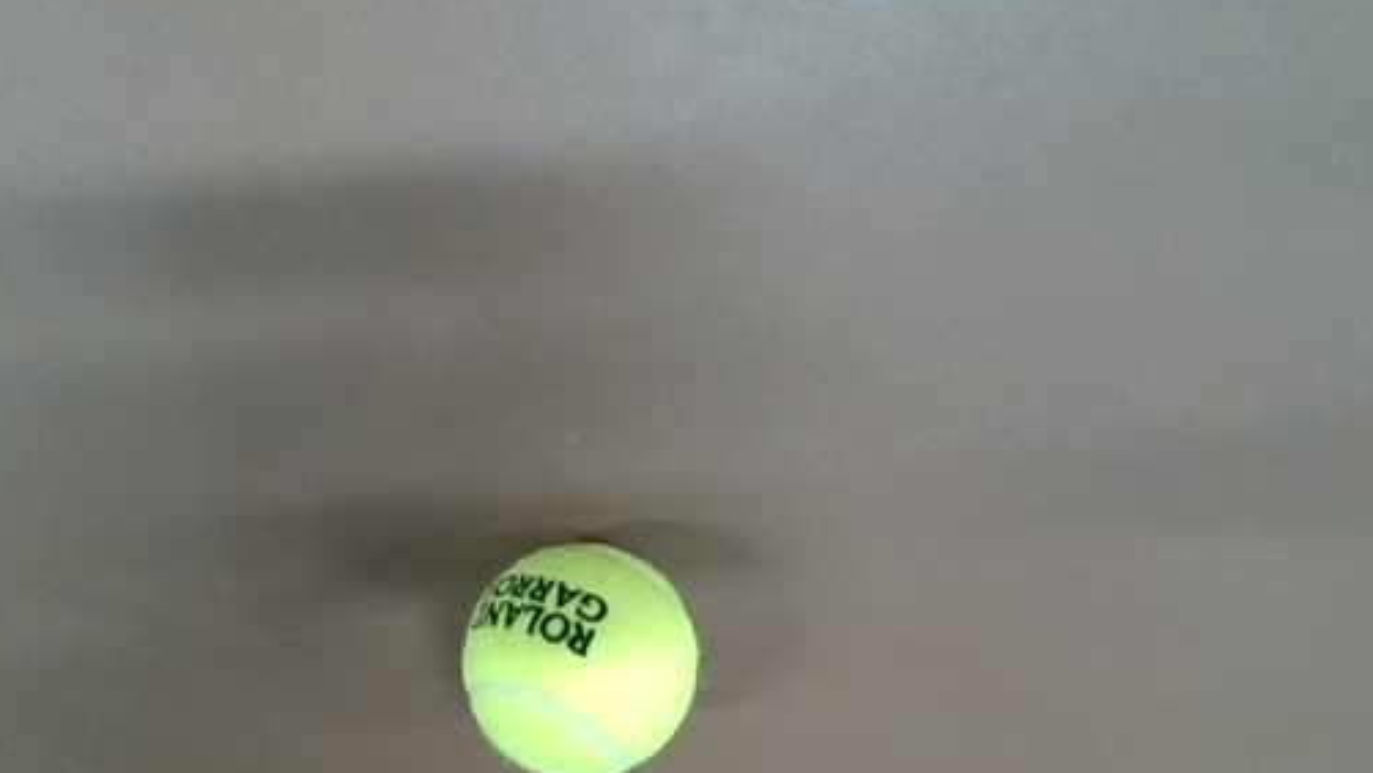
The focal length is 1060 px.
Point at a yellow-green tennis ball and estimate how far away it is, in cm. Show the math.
Position in the image: (579, 661)
Edges: (527, 557), (631, 766)
Size in the image = sqrt((631 - 527)**2 + (766 - 557)**2) = 233 px
Physical size ~ 6.5 cm
Depth = focal length * physical size / size in the image = 1060 * 6.5 / 233 = 29.6 cm
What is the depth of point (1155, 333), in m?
0.314
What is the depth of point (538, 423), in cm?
32.2
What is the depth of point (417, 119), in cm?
29.3
